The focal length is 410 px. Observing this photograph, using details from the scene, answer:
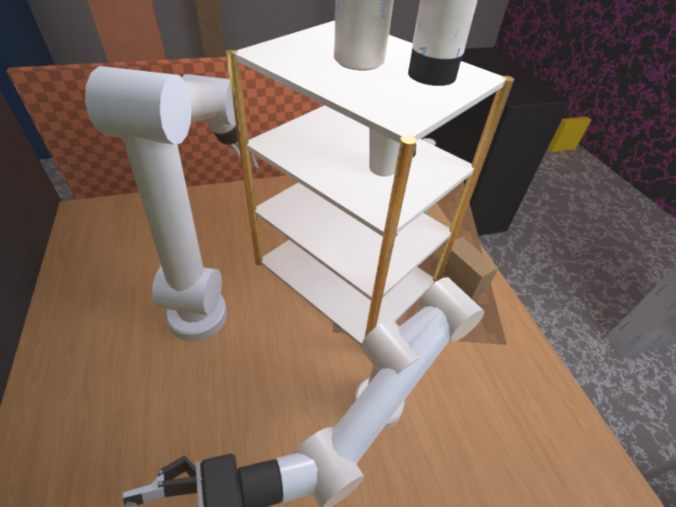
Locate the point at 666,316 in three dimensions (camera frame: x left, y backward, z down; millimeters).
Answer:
(-1323, -1654, 254)

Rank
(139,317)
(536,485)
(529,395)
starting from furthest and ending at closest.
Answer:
(139,317) → (529,395) → (536,485)

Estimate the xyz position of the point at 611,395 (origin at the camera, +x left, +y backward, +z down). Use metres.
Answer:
(-1.171, -1.757, 0.606)

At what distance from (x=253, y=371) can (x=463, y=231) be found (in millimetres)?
682

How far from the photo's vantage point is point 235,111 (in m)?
0.728

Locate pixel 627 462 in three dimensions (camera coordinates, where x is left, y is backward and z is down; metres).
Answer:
(-0.525, -0.745, 0.379)

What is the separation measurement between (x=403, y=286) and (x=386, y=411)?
43.6 centimetres

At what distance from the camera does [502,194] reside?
2.189 metres

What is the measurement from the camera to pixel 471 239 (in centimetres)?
112.7

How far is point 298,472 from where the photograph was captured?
0.535 meters

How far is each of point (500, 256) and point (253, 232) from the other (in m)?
1.748

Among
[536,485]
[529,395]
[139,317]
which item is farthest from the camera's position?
[139,317]

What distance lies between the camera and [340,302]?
0.944 meters

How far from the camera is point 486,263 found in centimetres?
94.7

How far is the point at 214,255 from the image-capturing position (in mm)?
1038

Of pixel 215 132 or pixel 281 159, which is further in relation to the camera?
pixel 215 132

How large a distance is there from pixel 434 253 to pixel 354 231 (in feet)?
1.020

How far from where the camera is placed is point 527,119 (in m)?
1.862

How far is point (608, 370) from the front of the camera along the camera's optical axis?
6.030 feet

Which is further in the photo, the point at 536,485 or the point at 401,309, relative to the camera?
the point at 401,309

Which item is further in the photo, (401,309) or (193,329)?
(401,309)

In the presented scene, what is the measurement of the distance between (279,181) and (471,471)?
2.989ft

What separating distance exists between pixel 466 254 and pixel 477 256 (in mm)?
27
